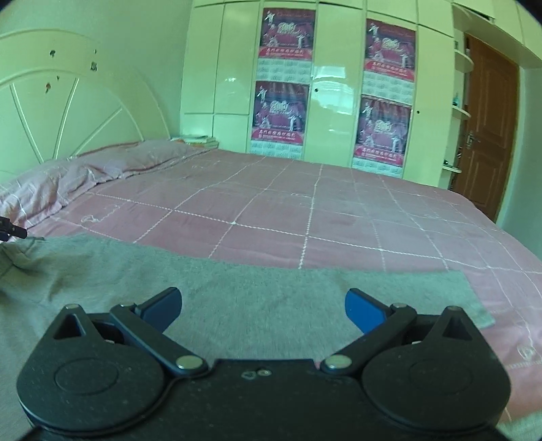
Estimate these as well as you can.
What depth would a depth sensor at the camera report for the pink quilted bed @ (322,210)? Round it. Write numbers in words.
sixty-two centimetres
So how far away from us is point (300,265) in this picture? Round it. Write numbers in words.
forty centimetres
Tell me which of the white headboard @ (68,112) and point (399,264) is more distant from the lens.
the white headboard @ (68,112)
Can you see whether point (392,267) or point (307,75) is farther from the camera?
point (307,75)
